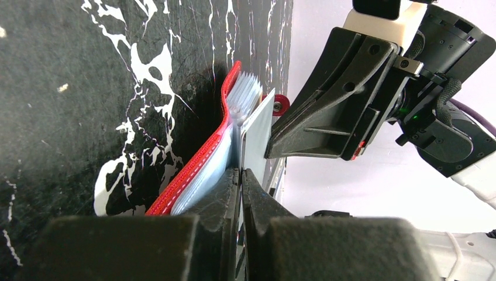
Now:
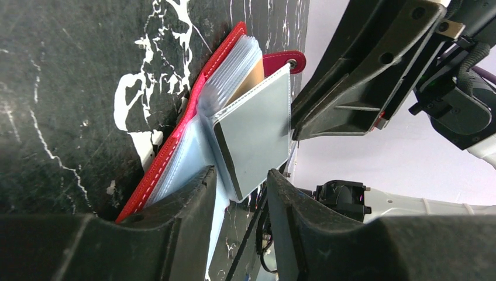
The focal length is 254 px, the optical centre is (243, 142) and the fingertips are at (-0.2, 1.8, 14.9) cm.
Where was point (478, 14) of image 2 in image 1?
[446, 55]
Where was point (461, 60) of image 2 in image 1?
[438, 94]
